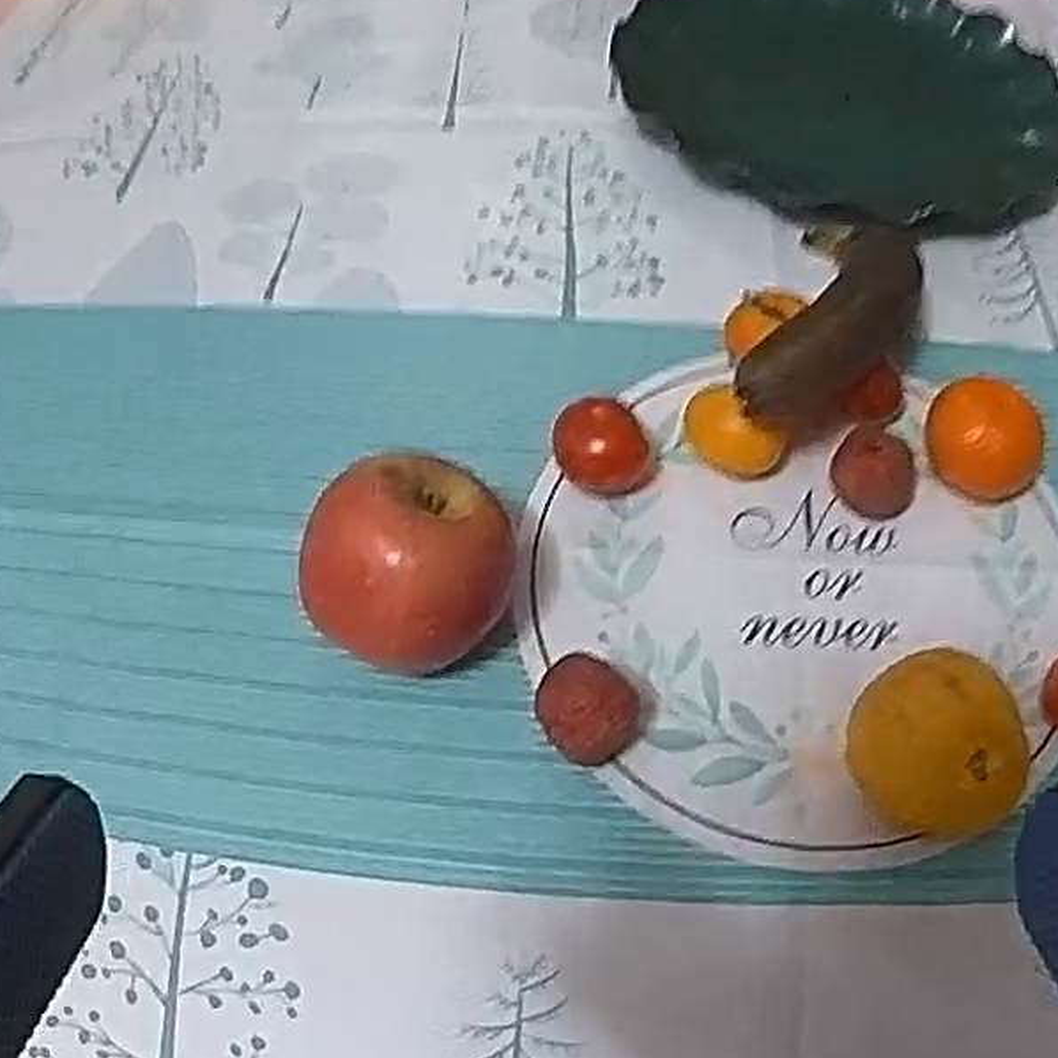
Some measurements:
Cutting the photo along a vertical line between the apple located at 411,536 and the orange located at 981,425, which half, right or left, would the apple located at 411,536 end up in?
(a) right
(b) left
(b)
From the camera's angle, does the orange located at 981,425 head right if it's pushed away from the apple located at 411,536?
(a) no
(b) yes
(b)
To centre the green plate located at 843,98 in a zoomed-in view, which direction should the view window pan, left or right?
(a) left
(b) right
(b)
